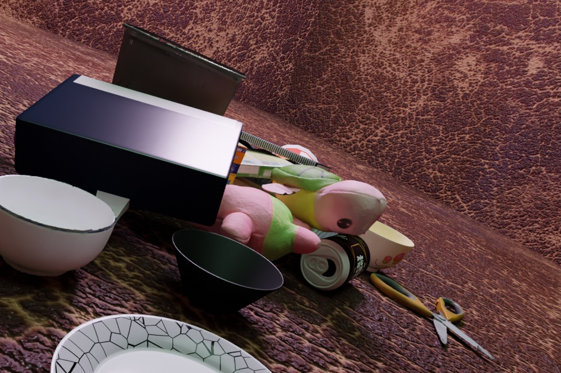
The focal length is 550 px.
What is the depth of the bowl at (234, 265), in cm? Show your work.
Opposite edges: (172, 242), (283, 282)
Real size across the view ~ 12.3 cm
Size in the image = sqrt((283 - 172)**2 + (282 - 242)**2) = 118 px
Depth = focal length * real size / size in the image = 550 * 12.3 / 118 = 57.3 cm
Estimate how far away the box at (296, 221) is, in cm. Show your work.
Opposite edges: (234, 179), (311, 228)
Real size across the view ~ 15.3 cm
Size in the image = sqrt((311 - 234)**2 + (228 - 179)**2) = 91 px
Depth = focal length * real size / size in the image = 550 * 15.3 / 91 = 92.5 cm
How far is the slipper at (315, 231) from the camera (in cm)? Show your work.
Opposite edges: (247, 177), (333, 236)
Real size across the view ~ 18.8 cm
Size in the image = sqrt((333 - 247)**2 + (236 - 177)**2) = 104 px
Depth = focal length * real size / size in the image = 550 * 18.8 / 104 = 99.4 cm
